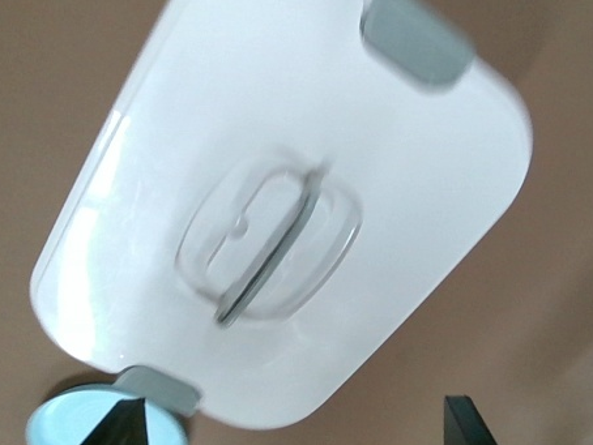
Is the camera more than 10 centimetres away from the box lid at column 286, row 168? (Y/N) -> Y
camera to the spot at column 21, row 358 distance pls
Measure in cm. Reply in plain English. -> The distance from the camera to the spot at column 21, row 358 is 59.3 centimetres.
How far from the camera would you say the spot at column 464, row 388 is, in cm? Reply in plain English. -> Along the camera's viewing axis, the spot at column 464, row 388 is 61.3 centimetres out.
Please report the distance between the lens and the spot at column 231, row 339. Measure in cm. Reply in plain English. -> The depth of the spot at column 231, row 339 is 37.4 centimetres.
